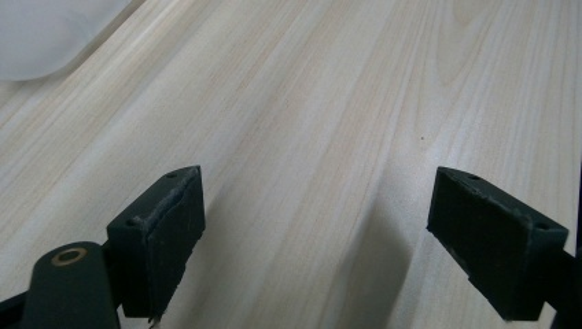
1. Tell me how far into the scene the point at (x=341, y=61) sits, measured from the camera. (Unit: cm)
approx. 14.2 cm
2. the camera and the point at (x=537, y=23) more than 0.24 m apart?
no
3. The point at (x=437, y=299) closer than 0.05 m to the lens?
no
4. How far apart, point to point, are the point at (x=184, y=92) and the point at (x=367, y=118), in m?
approx. 0.080 m
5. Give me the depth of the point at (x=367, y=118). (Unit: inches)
approx. 5.2 in
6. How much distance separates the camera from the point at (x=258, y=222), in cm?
approx. 11.2 cm
